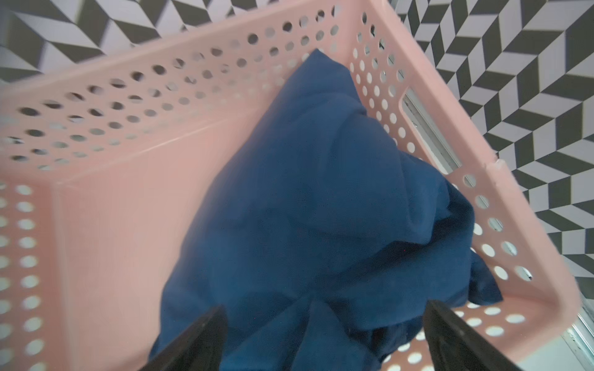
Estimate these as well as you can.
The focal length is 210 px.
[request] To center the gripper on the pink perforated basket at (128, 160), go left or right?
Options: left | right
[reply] left
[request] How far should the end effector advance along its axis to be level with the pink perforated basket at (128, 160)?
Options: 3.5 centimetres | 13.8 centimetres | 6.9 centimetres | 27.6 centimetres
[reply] 13.8 centimetres
